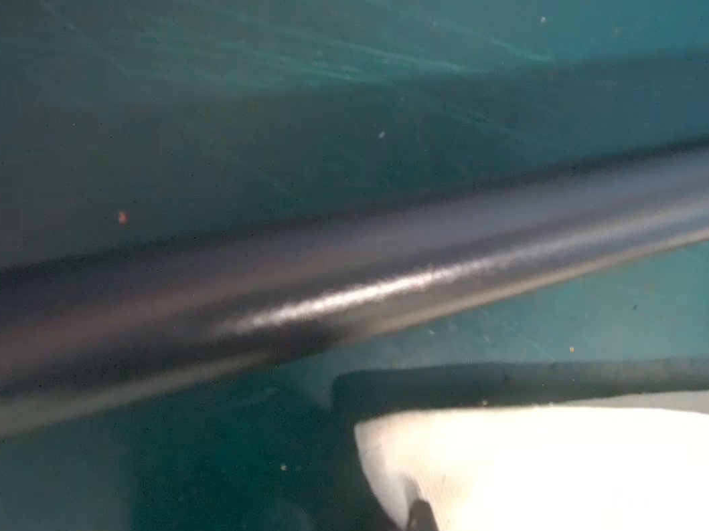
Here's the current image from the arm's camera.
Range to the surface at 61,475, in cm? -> 8
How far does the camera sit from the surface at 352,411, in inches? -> 4
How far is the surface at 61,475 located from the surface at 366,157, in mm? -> 74
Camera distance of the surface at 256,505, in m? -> 0.09
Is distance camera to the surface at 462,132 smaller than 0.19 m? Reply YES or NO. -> YES
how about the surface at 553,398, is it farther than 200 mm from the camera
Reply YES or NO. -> NO
